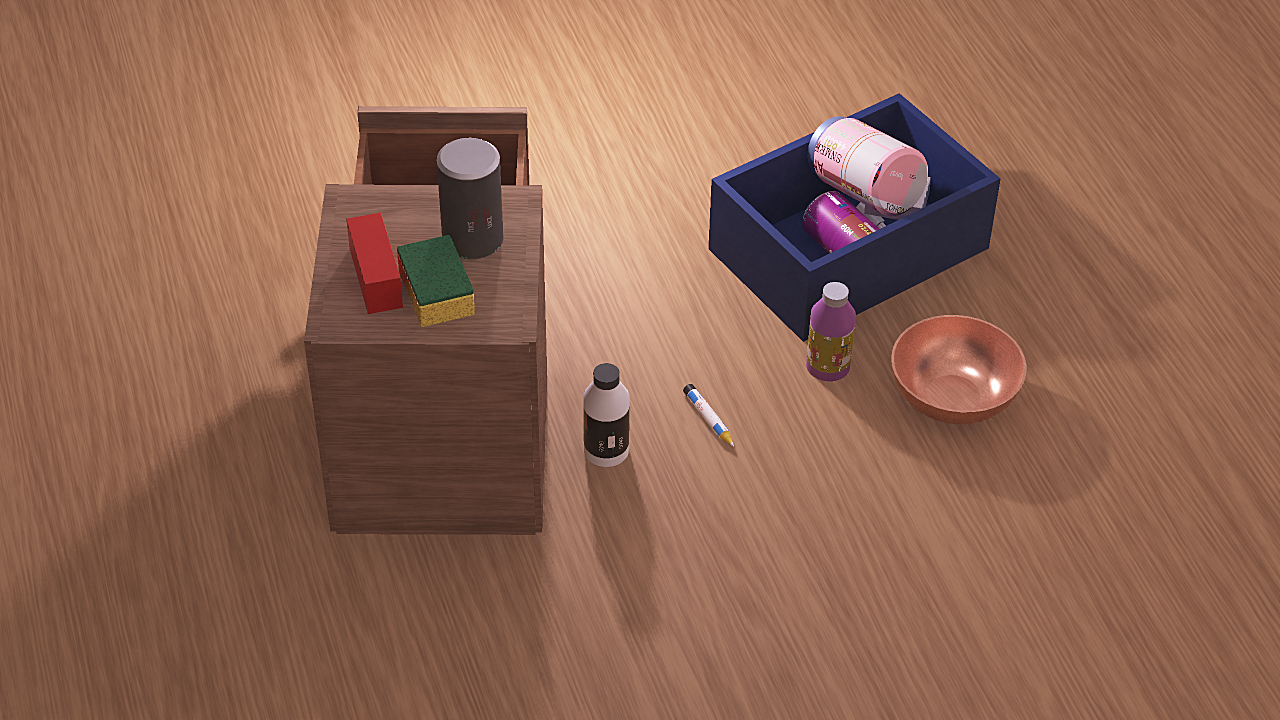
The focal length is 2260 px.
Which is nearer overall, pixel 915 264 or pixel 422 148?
pixel 422 148

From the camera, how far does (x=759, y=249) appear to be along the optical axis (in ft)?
9.107

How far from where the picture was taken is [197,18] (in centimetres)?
321.0

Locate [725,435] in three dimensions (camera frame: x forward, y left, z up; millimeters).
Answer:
(2654, -101, -89)

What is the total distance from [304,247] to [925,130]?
80.8 cm

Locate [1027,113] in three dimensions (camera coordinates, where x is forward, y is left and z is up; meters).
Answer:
(3.086, -0.530, 0.337)

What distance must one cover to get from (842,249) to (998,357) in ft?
0.752

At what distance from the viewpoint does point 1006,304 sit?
2.828m

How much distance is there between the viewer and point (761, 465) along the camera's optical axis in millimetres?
2639

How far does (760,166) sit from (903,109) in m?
0.221

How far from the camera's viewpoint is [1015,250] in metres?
2.897

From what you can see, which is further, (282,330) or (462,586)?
(282,330)

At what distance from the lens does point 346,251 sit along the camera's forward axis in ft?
7.981

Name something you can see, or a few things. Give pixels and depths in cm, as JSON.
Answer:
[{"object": "sponge", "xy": [435, 280], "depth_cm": 235.0}, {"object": "jar", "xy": [868, 165], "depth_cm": 276.2}]

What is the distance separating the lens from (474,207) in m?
2.367

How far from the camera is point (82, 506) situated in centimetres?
258.4

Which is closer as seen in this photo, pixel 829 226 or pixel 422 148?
pixel 422 148

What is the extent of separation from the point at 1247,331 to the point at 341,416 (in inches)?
45.03
